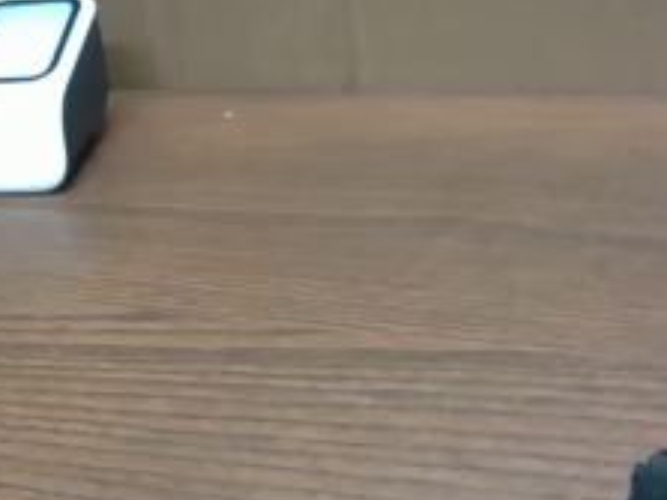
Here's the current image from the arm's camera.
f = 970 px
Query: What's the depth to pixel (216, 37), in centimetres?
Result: It's 66.4 centimetres away.
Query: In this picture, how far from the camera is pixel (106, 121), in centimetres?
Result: The camera is 65.1 centimetres from pixel (106, 121).
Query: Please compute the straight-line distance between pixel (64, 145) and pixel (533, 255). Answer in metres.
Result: ~0.267 metres
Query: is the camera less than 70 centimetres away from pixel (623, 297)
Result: yes
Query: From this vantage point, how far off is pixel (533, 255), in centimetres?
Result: Depth: 47.6 centimetres.
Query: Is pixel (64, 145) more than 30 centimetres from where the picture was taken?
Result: yes
